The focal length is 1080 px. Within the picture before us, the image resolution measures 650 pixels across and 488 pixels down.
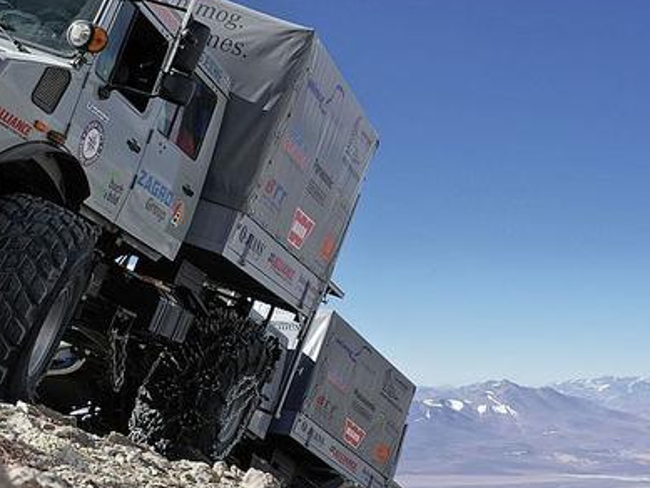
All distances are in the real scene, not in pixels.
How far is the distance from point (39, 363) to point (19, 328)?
0.63 meters

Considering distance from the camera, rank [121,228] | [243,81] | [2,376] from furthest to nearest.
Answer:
1. [243,81]
2. [121,228]
3. [2,376]

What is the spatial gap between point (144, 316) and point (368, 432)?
5344mm

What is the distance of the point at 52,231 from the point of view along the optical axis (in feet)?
20.8

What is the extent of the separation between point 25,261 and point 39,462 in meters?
1.97

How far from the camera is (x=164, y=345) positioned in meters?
9.68

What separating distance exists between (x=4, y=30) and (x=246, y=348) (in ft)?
14.3

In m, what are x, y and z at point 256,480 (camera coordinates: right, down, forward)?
(-0.43, 1.47, 6.90)

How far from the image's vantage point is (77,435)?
631 cm

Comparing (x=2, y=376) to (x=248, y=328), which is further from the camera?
(x=248, y=328)

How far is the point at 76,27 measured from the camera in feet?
22.0

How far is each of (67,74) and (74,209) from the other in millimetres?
1073

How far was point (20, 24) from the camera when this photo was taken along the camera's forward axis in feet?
22.9

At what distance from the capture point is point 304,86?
367 inches

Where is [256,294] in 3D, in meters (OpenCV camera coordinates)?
(-0.65, 0.48, 10.34)

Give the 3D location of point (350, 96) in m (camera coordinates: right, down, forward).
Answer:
(0.24, -1.44, 10.43)

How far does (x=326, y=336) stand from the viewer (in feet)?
40.7

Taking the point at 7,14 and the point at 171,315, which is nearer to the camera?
the point at 7,14

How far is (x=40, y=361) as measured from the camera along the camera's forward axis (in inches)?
265

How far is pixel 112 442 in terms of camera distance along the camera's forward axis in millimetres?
7318

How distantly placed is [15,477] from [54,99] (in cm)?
410

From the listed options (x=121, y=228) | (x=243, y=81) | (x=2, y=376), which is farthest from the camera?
(x=243, y=81)

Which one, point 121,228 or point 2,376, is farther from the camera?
point 121,228
